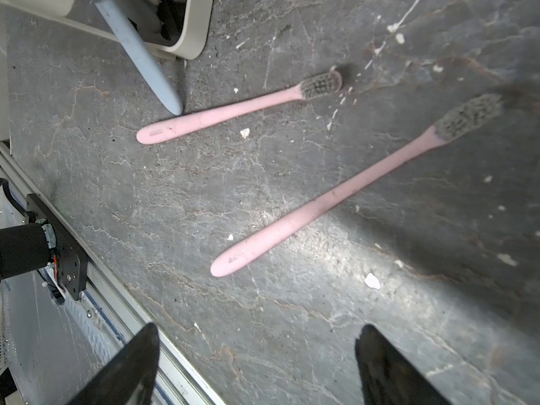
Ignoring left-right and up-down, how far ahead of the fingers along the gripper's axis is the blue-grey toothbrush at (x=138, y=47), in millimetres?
124 mm.

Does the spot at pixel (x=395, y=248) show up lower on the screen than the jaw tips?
No.

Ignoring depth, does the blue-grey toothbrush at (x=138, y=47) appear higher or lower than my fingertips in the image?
Higher.

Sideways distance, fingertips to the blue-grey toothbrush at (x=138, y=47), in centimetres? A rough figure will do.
Left by 8 cm.

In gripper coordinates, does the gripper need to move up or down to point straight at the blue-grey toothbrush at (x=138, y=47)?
Up.

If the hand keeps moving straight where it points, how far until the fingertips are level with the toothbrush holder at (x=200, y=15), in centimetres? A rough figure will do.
14 cm.

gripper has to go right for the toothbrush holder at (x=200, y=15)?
No.

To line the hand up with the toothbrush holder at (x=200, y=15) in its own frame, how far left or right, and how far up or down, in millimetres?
Left by 43 mm; up by 106 mm.

